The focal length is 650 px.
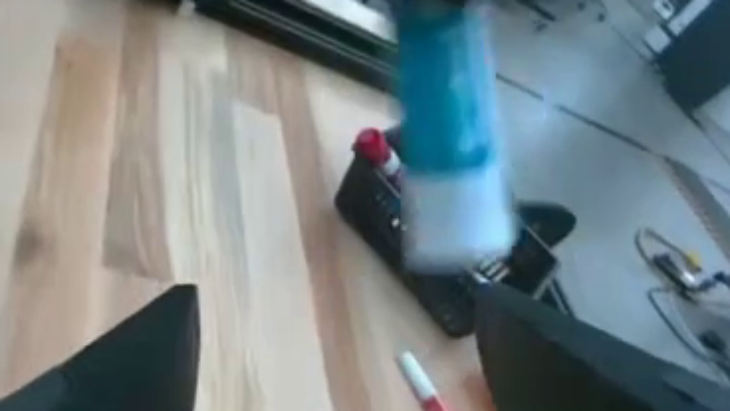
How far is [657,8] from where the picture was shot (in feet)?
17.800

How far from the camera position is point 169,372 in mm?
83

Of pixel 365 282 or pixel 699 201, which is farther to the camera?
pixel 699 201

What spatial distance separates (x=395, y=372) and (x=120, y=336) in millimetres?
333

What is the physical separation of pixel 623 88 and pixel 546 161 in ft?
6.956

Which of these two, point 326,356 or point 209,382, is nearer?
point 209,382

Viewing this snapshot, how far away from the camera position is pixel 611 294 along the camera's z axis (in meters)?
2.792

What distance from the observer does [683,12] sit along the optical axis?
527.8 cm

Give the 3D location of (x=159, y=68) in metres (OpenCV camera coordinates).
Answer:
(-0.150, -0.100, 0.453)

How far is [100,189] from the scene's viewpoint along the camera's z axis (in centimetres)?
34.7

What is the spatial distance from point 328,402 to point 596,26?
588.7 cm

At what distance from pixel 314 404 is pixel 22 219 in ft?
0.587

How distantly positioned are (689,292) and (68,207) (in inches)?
133.91

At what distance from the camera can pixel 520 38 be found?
444.0 cm

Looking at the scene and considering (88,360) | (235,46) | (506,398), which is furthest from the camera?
(235,46)

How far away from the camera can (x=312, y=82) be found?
1.886 feet

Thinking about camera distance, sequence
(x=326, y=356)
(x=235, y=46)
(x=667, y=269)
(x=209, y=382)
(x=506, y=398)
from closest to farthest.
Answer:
1. (x=506, y=398)
2. (x=209, y=382)
3. (x=326, y=356)
4. (x=235, y=46)
5. (x=667, y=269)

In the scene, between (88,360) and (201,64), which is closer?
(88,360)

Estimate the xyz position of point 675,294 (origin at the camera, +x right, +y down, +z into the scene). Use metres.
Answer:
(1.401, 0.407, 3.167)

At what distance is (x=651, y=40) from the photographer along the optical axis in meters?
5.513

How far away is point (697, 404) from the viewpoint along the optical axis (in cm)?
7.0

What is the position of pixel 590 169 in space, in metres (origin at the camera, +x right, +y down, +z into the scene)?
(1.176, -0.191, 3.613)

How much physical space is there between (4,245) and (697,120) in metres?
5.856
